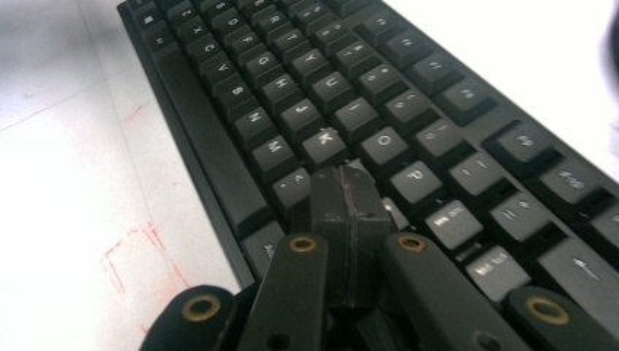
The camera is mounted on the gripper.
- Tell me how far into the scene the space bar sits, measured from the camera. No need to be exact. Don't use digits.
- twelve centimetres
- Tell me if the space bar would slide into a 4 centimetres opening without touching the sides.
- yes
